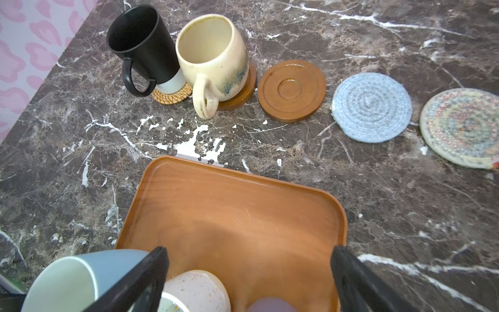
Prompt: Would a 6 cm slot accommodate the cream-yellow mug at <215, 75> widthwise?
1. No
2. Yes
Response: 1

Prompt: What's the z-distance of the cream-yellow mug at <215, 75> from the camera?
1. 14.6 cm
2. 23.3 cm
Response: 2

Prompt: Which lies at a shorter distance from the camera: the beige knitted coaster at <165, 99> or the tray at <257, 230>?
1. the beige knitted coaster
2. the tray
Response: 2

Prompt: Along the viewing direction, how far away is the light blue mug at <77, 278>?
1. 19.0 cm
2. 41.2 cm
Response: 1

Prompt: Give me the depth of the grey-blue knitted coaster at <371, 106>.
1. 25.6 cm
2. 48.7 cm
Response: 1

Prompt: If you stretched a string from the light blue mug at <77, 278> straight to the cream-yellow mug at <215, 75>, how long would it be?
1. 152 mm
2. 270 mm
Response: 2

